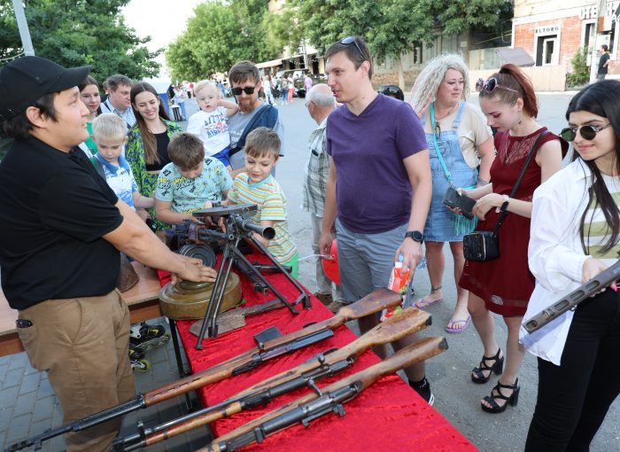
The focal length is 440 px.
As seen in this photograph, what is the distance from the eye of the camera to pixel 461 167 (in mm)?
3369

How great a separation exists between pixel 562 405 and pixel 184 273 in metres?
1.73

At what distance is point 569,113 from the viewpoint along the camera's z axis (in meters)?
1.73

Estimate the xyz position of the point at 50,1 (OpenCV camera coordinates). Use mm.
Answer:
(-7826, -6759, 13219)

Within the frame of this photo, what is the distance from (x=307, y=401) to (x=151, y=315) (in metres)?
1.38

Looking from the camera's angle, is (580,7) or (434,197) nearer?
(434,197)

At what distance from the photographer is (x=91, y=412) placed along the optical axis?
1895 mm

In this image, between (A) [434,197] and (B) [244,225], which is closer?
(B) [244,225]

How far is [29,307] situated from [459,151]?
290 cm

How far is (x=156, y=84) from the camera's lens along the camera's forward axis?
16328 millimetres

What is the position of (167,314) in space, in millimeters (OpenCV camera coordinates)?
(-701, 435, 2166)

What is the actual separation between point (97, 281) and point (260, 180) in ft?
4.00

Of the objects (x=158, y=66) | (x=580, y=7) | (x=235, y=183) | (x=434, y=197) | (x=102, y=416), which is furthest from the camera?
(x=580, y=7)

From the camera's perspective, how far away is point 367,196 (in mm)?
2477

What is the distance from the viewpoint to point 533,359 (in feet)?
10.3

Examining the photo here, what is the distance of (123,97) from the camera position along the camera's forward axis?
4855 mm

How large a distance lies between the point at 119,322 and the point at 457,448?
59.2 inches

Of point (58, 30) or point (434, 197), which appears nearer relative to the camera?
point (434, 197)

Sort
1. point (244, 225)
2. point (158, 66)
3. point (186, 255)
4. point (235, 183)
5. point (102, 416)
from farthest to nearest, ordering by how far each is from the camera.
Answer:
point (158, 66), point (235, 183), point (186, 255), point (244, 225), point (102, 416)

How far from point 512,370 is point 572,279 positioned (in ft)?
3.85

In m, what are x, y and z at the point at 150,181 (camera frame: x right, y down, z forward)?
(-1.35, -0.38, 3.71)

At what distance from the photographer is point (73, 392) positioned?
186 cm

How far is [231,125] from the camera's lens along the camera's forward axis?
4102 mm
